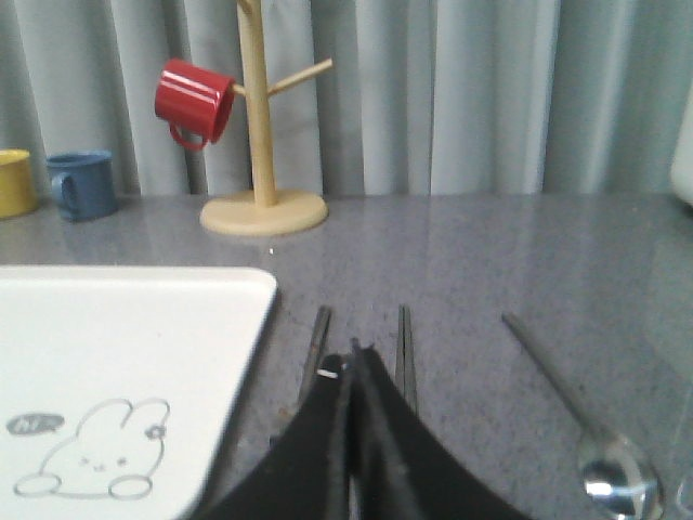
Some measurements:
Query: Which is nearer to the camera, would you say: point column 38, row 114 or point column 142, row 239?
A: point column 142, row 239
B: point column 38, row 114
Result: A
Query: Estimate the distance that separates point column 42, row 106 and point column 142, row 239.
A: 52.0 cm
B: 27.8 cm
C: 181.5 cm
D: 97.2 cm
Result: B
Query: Kindly provide the distance between point column 666, row 339 and point column 611, row 87.
A: 39.1 cm
B: 18.8 cm
Result: A
